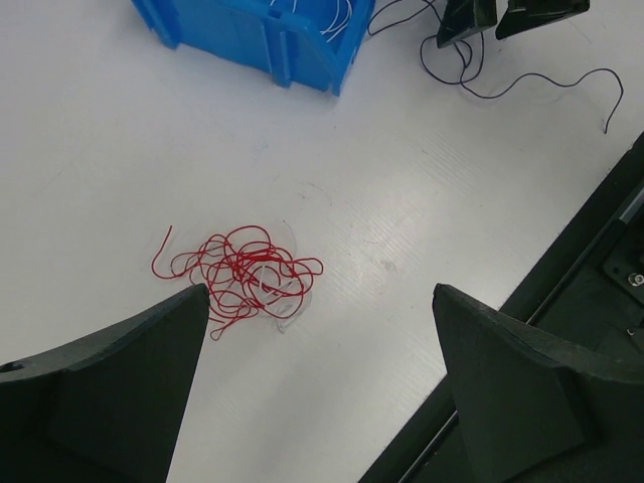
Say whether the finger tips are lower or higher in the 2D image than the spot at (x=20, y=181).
lower
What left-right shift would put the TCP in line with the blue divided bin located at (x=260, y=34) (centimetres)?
left by 5.9
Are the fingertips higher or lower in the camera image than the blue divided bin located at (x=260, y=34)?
lower
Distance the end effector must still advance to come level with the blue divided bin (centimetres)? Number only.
30.3
